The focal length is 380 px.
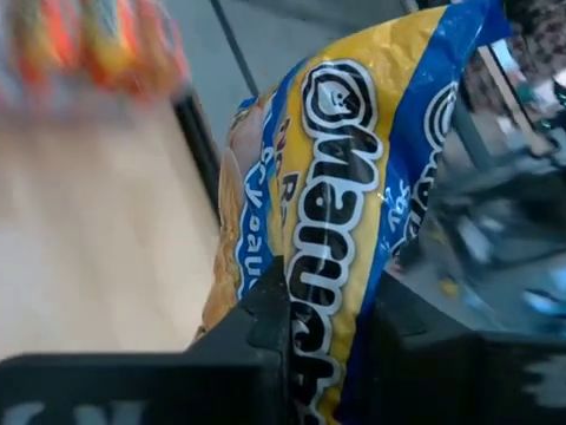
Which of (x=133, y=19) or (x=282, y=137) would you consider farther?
(x=133, y=19)

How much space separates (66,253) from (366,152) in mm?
303

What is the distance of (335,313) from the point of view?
0.08 m

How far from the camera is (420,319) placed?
70 millimetres

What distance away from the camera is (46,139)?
33.9cm

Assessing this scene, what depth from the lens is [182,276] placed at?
0.38 metres

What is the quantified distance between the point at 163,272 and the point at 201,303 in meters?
0.05

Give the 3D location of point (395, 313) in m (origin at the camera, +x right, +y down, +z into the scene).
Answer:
(0.021, 0.018, 0.071)

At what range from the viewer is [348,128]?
0.288 feet

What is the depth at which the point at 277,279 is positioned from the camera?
8.7 centimetres

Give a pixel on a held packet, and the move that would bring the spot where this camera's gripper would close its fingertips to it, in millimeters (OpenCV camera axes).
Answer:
[339, 202], offset (6, -21, -25)

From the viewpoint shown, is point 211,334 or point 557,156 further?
point 557,156

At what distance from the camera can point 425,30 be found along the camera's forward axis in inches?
3.56

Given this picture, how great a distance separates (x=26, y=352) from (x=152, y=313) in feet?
0.33

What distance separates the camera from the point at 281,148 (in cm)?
9.9

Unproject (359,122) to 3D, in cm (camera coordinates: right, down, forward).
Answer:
(1.7, -2.1, 8.8)

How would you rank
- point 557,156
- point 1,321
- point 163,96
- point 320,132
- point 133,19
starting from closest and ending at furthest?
point 320,132, point 1,321, point 133,19, point 163,96, point 557,156

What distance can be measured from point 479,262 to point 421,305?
3182 mm
